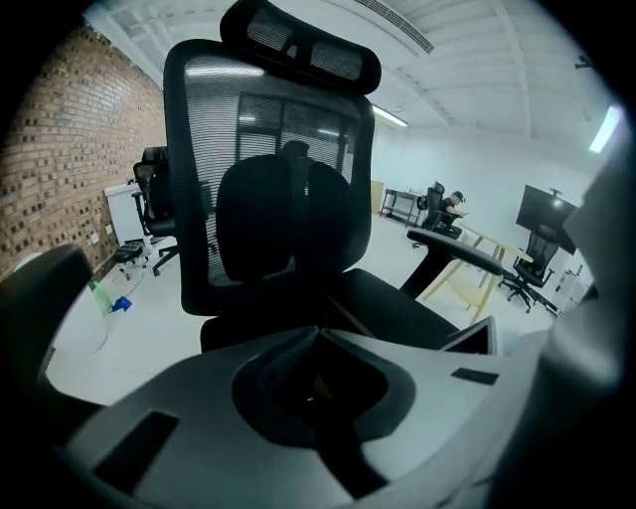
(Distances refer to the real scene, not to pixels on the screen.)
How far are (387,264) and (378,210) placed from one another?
385.6cm

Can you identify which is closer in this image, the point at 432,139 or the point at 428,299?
the point at 428,299

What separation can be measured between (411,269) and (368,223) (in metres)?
2.100

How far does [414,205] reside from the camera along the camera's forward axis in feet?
13.957

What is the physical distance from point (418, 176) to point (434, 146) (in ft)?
3.533

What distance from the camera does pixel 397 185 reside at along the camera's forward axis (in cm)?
486.4

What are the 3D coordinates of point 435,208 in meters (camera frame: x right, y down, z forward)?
(2.246, -0.796, 2.408)

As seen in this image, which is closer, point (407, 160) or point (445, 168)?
point (445, 168)

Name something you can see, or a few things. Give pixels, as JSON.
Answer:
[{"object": "brick wall", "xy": [79, 149]}]

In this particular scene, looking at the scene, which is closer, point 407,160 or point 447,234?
point 447,234

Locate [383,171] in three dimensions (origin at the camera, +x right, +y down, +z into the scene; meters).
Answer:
(2.323, -2.829, 4.835)

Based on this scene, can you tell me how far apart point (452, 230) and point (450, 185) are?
6.020 ft

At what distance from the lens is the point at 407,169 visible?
434.7 cm

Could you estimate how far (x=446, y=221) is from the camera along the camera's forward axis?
243.9 cm

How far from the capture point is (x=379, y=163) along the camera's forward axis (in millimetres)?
4719

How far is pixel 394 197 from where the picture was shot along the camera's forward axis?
5.029m

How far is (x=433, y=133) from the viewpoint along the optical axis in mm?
3219

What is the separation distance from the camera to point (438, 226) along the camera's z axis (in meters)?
2.307
